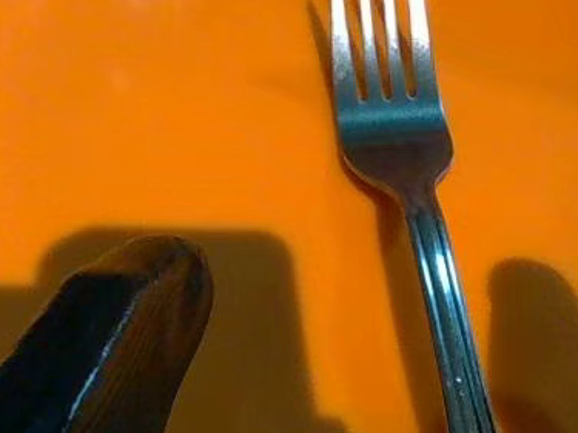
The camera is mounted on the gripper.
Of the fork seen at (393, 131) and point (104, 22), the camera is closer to the fork seen at (393, 131).
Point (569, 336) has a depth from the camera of 10.9 cm.
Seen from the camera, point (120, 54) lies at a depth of 16.0 cm.
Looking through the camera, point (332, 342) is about 11.8 cm away.
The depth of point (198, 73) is 15.6 cm.
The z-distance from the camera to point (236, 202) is 13.7 cm.
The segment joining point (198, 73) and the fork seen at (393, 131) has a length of 5.2 cm.
